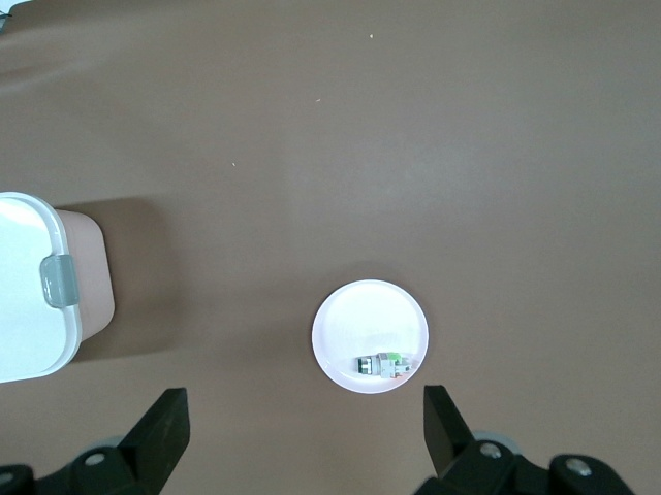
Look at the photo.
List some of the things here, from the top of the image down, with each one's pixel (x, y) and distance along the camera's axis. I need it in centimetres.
white plastic container: [56, 293]; 49.1 cm
white round plate: [368, 317]; 64.1 cm
small electronic connector: [384, 365]; 61.6 cm

